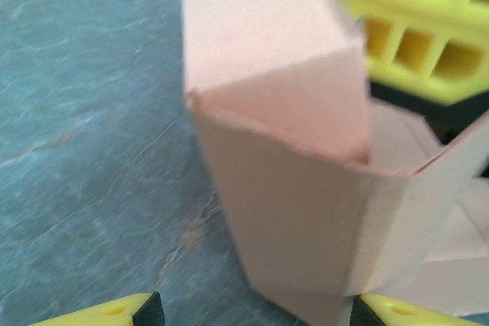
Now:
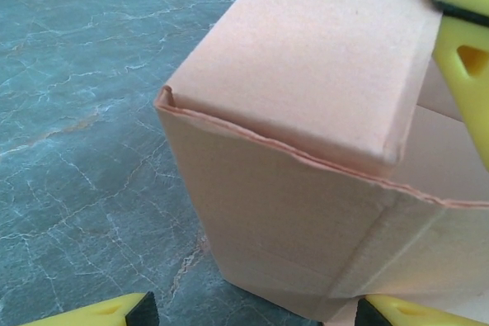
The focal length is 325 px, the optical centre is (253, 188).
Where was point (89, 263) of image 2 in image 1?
[79, 265]
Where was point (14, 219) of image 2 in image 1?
[6, 230]
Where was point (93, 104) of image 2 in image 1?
[74, 117]
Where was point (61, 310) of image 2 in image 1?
[57, 309]
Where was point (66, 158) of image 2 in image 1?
[51, 170]
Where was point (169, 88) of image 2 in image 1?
moved
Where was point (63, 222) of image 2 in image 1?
[53, 229]
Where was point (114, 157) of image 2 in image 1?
[97, 165]
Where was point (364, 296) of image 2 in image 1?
on the gripper
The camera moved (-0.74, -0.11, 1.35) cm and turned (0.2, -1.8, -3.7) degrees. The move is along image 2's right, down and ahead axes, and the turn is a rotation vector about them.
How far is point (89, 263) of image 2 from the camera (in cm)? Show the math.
Same point in image 1: (79, 265)
Lens distortion: small
Corrected for the turn = (79, 265) rotated by (-0.2, 1.8, 3.7) degrees = (87, 254)
Disparity in y = 254 - 263 = -9 px, too small to triangulate
Estimated depth ≈ 13.1 cm
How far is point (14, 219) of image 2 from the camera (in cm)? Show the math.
Same point in image 1: (6, 230)
Lens distortion: small
Corrected for the turn = (6, 230) rotated by (-0.2, 1.8, 3.7) degrees = (19, 215)
Disparity in x = 19 - 14 = 5 px, too small to triangulate
Estimated depth ≈ 13.7 cm
